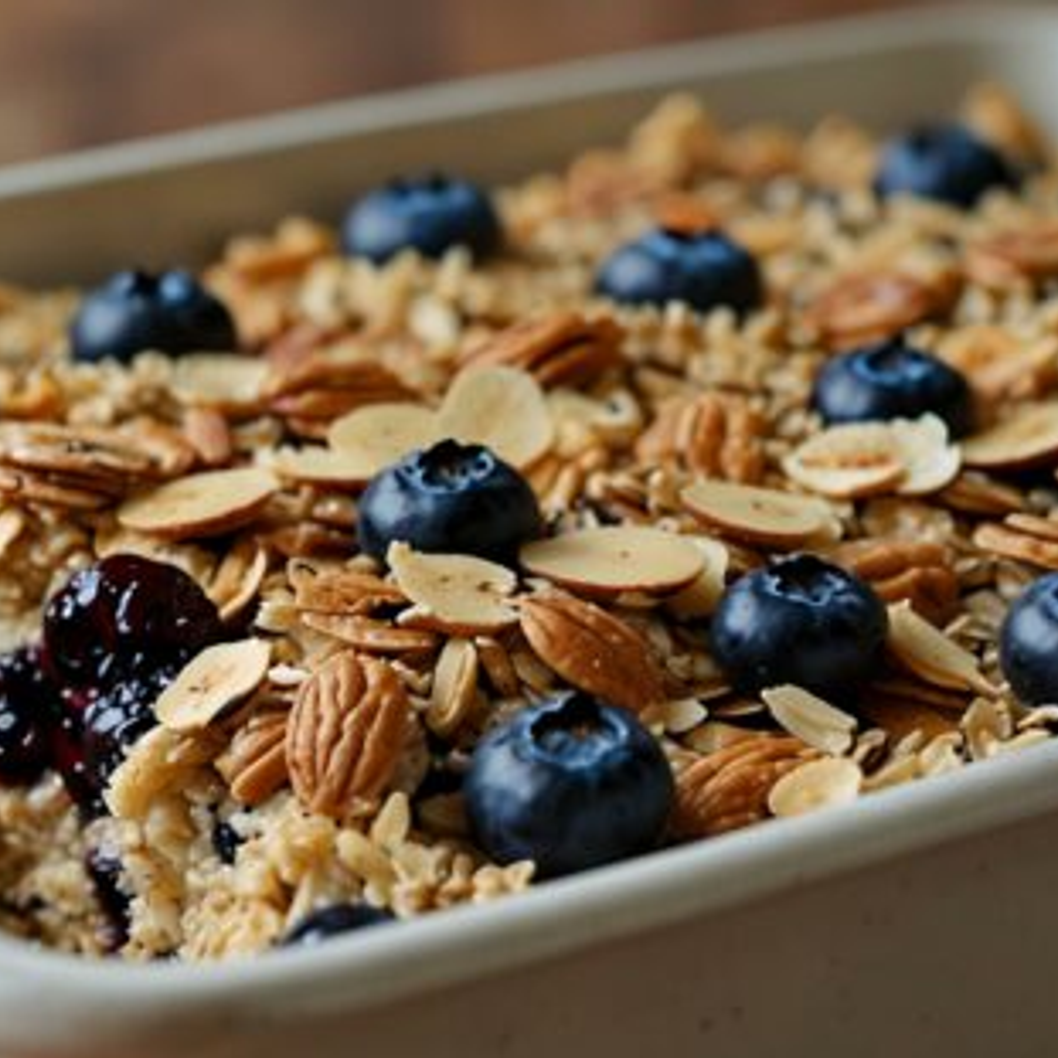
Operator: Please report the distance between the lens and the toasted almond slice at (617,559). (Unit: inches) A rough figure will do. Leave out the unit.
Robot: 18
